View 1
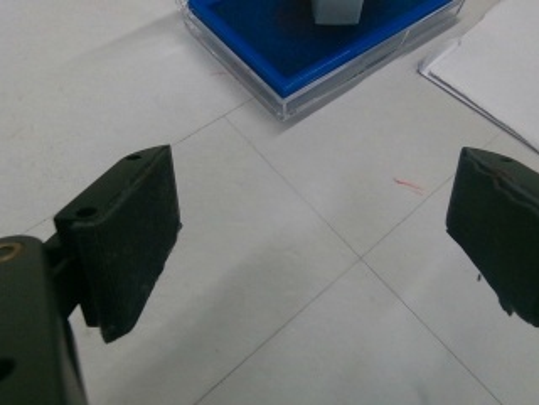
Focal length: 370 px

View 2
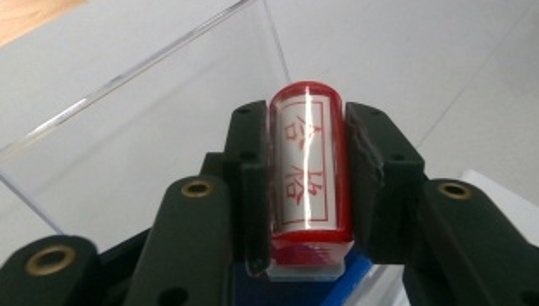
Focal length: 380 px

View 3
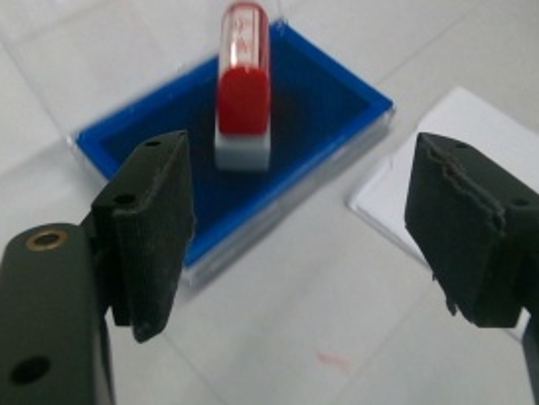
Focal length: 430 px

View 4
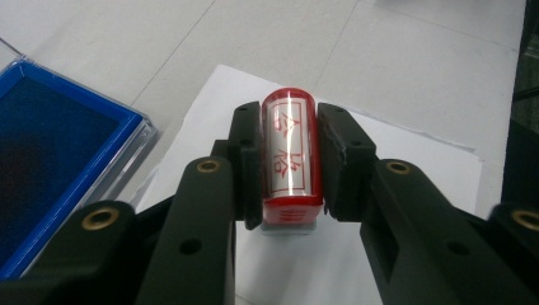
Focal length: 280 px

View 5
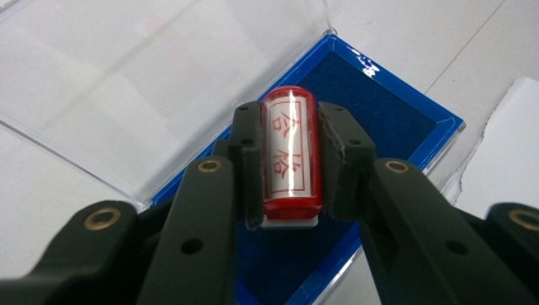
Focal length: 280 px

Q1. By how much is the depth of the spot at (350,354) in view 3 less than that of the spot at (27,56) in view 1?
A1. 28 mm

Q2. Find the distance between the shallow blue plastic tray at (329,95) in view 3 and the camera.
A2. 221 mm

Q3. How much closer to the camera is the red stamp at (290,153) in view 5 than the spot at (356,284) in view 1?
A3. 37 mm

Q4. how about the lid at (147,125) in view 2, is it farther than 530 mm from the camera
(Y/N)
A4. N

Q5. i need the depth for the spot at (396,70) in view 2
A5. 288 mm

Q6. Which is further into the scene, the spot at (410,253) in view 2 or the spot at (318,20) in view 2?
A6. the spot at (318,20) in view 2

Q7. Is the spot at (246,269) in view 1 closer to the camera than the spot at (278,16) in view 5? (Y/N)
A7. Y

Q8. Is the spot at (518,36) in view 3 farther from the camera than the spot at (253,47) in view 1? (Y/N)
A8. Y

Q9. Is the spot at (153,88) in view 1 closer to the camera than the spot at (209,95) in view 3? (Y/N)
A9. Y

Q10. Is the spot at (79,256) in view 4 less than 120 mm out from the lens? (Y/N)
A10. Y

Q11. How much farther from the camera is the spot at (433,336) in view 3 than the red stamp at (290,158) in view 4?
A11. 73 mm

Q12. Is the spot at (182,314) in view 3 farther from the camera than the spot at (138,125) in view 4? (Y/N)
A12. Y

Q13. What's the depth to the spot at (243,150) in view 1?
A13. 168 mm

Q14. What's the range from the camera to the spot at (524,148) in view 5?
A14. 138 mm

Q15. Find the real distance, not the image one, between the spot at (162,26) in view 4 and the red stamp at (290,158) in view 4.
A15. 146 mm

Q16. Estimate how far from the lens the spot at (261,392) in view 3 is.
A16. 159 mm

